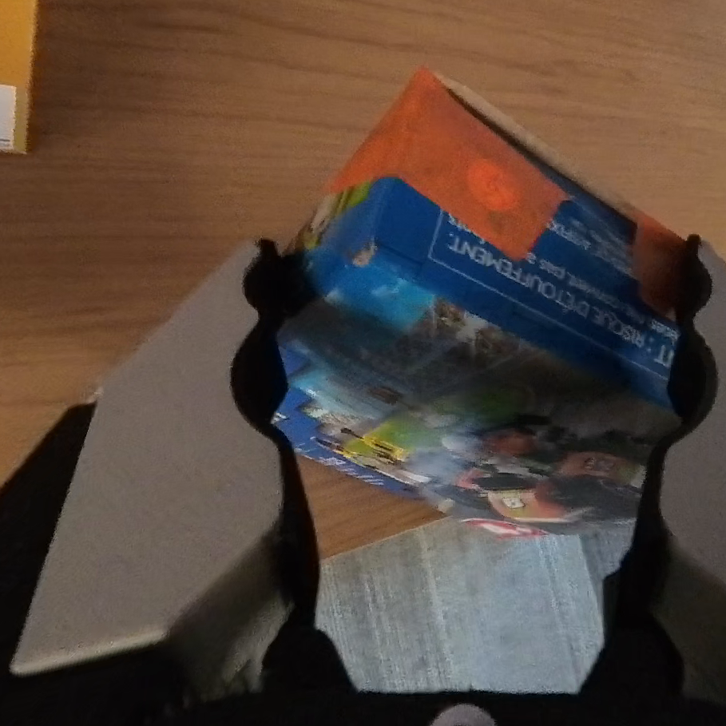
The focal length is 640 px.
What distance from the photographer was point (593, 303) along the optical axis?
118 millimetres

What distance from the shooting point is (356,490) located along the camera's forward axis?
0.858 feet

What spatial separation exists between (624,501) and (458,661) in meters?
0.90

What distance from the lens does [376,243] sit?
0.10 m

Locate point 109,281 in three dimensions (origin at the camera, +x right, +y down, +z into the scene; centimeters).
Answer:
(-8.4, -3.1, 24.5)

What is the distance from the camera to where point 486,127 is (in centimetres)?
11.9

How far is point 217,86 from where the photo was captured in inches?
10.86

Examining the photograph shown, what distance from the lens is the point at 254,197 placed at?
27.3 centimetres

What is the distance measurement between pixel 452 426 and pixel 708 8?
50.5cm

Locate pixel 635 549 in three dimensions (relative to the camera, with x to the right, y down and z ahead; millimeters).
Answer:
(33, 22, 74)

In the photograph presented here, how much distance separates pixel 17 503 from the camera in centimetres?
8.6

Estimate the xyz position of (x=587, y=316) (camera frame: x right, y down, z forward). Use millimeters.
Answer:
(44, -10, 117)

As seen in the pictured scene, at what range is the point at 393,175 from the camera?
4.27 inches

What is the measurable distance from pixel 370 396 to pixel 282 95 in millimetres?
188

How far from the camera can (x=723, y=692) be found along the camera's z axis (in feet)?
0.21
